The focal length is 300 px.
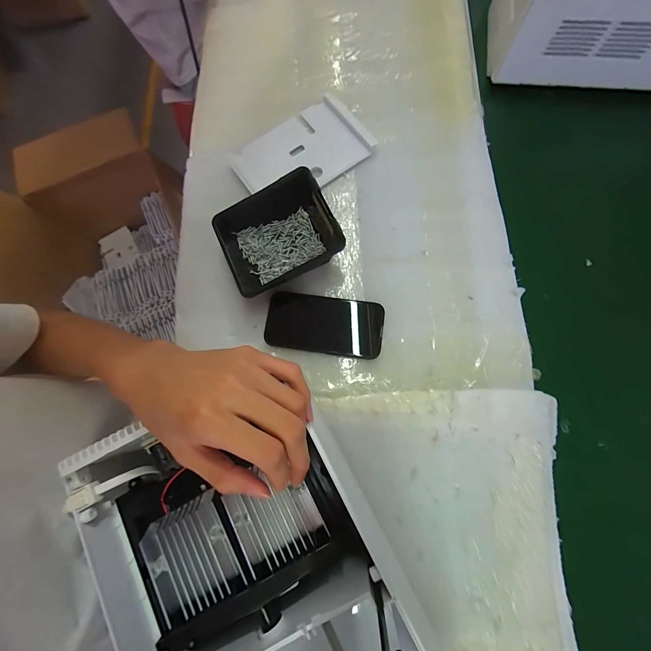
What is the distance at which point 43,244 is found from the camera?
1095 mm

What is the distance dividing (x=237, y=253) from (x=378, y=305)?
20.3 centimetres

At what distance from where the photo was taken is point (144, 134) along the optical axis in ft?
3.361

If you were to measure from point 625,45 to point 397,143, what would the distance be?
31.3cm

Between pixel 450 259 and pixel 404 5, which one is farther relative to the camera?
pixel 404 5

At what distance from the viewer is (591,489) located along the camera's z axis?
541 millimetres

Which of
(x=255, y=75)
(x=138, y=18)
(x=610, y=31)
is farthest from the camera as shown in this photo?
(x=138, y=18)

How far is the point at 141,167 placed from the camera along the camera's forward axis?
0.975 meters

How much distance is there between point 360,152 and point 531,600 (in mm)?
593

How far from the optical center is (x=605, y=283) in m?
0.596

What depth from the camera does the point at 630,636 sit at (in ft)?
1.339

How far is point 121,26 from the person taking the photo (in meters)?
1.388

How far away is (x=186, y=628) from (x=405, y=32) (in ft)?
2.711

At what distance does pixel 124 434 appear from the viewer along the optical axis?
238 mm

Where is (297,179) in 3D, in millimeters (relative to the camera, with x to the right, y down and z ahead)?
(-36, -188, 392)

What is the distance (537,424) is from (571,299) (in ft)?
1.411

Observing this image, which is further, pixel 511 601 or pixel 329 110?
pixel 329 110

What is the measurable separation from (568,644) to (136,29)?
130.4cm

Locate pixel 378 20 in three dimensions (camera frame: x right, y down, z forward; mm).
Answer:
(93, -539, 538)

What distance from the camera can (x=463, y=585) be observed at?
0.336m

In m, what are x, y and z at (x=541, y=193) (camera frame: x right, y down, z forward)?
(0.417, -0.254, 0.587)

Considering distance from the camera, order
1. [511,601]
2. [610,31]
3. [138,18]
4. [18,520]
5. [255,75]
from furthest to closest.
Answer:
[138,18] → [255,75] → [610,31] → [511,601] → [18,520]

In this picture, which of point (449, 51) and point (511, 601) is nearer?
point (511, 601)
